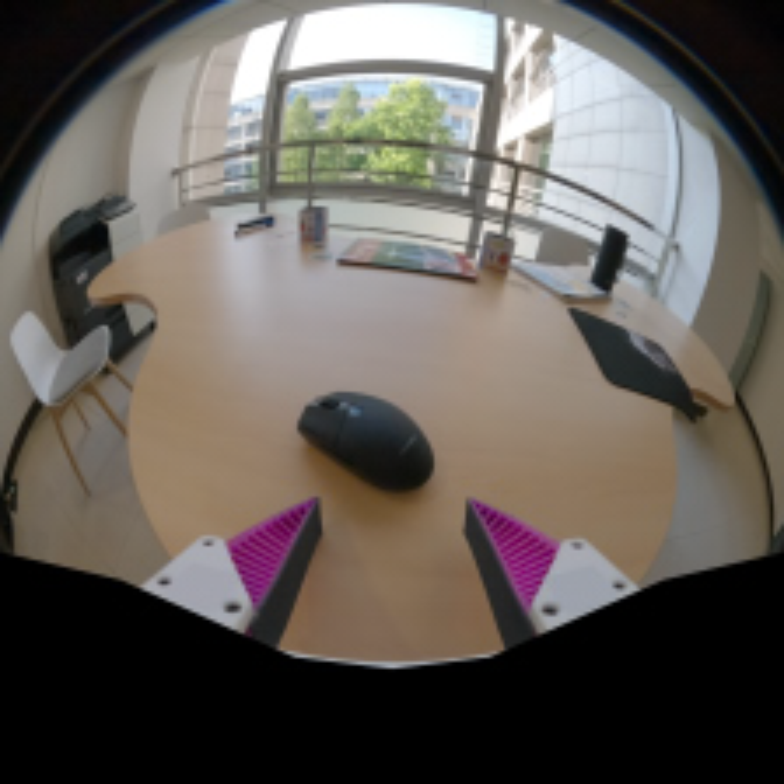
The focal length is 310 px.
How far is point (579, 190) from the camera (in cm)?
131.8
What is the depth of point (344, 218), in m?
1.793
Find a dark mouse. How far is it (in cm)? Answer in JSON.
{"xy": [379, 442], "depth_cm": 20.5}
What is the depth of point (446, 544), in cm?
18.5
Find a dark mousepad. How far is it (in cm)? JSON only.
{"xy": [631, 362], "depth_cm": 40.7}
